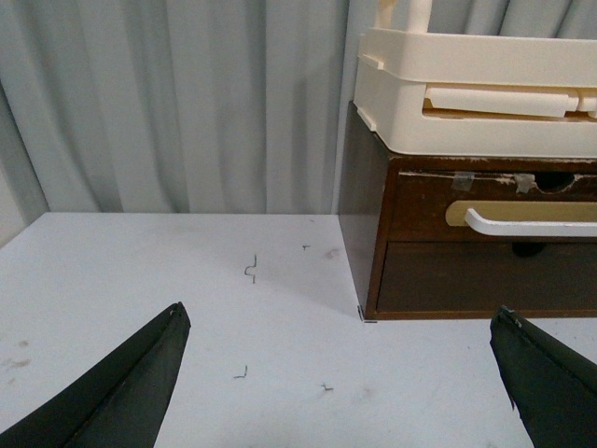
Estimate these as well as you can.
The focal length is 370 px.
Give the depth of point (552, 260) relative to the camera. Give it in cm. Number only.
42.6

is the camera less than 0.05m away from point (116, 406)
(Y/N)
N

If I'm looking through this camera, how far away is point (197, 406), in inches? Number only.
14.4

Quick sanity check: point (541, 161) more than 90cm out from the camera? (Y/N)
N

